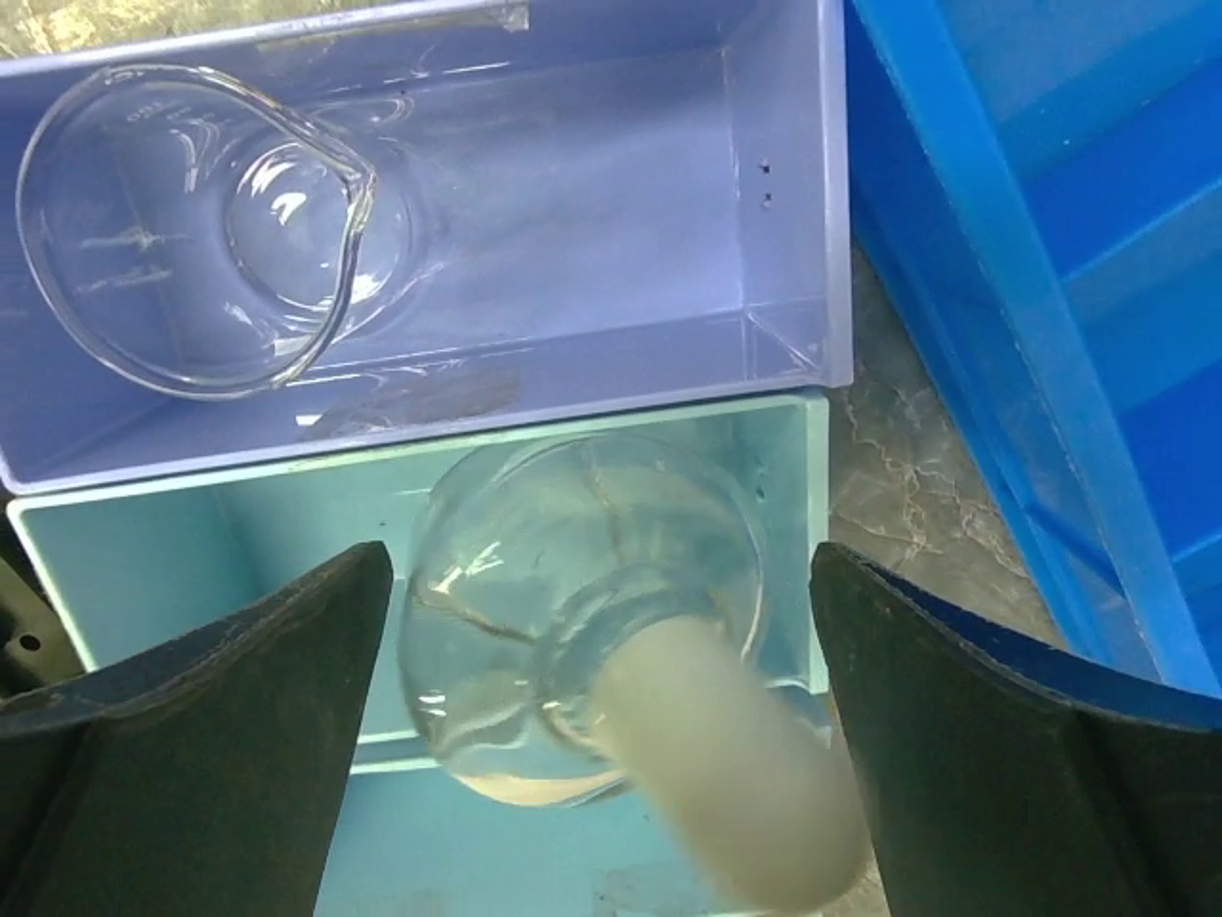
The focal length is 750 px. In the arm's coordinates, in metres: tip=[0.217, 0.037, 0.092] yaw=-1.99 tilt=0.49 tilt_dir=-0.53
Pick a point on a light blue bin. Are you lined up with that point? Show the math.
Light blue bin: at (138, 562)
Where the gripper would land: (583, 430)
Gap right in the image ≈ -0.111 m
Gap up in the image ≈ -0.016 m
Image right, in the arm's axes = (cos(yaw), sin(yaw)) = (cos(-1.99), sin(-1.99)) = (-0.407, -0.913)
Image up, in the arm's axes = (-sin(yaw), cos(yaw)) = (0.913, -0.407)
Move = gap right * image right + gap up * image up = -0.111 * (-0.407, -0.913) + (-0.016) * (0.913, -0.407) = (0.031, 0.108) m
Target = tip + move = (0.217, 0.037) + (0.031, 0.108) = (0.248, 0.145) m
Length of the move = sqrt(0.031^2 + 0.108^2) = 0.112 m
Lined up (within 0.02 m)? 0.112 >= 0.02, so no
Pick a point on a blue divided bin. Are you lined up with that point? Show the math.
Blue divided bin: at (1037, 142)
Where the gripper would land: (583, 430)
Gap right in the image ≈ 0.120 m
Gap up in the image ≈ 0.080 m
Image right, in the arm's axes = (cos(yaw), sin(yaw)) = (cos(-1.99), sin(-1.99)) = (-0.407, -0.913)
Image up, in the arm's axes = (-sin(yaw), cos(yaw)) = (0.913, -0.407)
Move = gap right * image right + gap up * image up = 0.120 * (-0.407, -0.913) + 0.080 * (0.913, -0.407) = (0.024, -0.142) m
Target = tip + move = (0.217, 0.037) + (0.024, -0.142) = (0.241, -0.105) m
Length of the move = sqrt(0.024^2 + (-0.142)^2) = 0.144 m
Lined up (within 0.02 m)? 0.144 >= 0.02, so no
